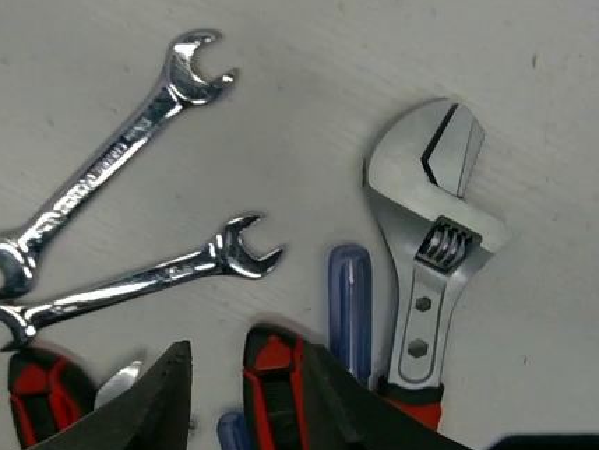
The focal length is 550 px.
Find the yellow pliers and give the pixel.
The camera can't see the yellow pliers from here.

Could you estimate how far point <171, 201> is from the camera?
9.4 inches

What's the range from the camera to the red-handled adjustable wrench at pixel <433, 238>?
9.1 inches

